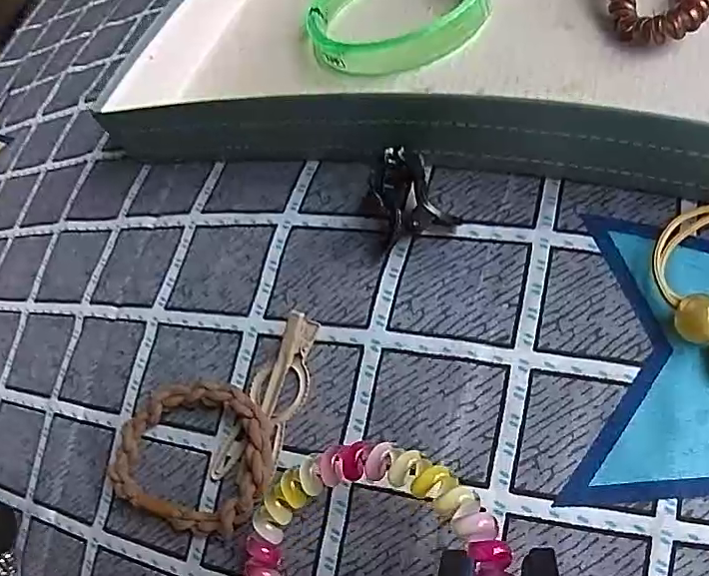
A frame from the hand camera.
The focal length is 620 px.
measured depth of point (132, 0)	36.8 cm
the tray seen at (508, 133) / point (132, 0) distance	31.9 cm
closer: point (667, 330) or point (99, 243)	point (667, 330)
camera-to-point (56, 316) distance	23.9 cm
